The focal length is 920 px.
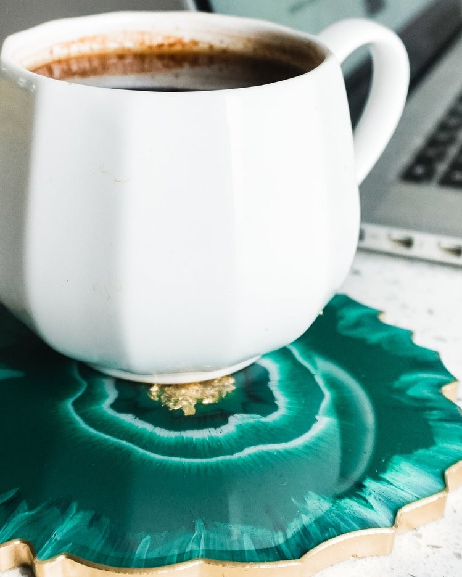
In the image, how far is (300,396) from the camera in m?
0.31

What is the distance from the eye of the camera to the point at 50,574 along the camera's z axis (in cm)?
25

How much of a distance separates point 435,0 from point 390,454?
0.64 meters

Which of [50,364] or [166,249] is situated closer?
[166,249]

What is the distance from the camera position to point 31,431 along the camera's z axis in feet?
0.95

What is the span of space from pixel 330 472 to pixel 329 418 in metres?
0.03

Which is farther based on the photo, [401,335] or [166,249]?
[401,335]

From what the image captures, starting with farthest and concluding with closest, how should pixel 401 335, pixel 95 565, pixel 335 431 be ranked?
pixel 401 335
pixel 335 431
pixel 95 565

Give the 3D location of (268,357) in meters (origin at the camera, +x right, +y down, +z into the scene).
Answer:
(0.01, 0.02, 0.34)

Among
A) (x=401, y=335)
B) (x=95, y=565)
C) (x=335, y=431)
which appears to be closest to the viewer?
(x=95, y=565)

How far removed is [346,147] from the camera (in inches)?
11.8

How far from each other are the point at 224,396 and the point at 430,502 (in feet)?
0.24

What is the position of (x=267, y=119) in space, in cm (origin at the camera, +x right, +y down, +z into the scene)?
(1, -5, 26)

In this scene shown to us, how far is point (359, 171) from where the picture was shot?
1.10 feet

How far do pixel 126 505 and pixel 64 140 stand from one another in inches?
4.1

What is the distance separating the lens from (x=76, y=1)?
863mm

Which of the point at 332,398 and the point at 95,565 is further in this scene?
the point at 332,398

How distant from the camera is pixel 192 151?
0.26 meters

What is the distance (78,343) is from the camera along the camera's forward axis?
0.29 metres

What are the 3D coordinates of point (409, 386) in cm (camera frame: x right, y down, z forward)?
(6, 3, 33)

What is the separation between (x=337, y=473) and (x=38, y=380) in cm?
11

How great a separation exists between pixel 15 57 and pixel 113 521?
148mm

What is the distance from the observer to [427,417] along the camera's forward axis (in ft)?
1.02
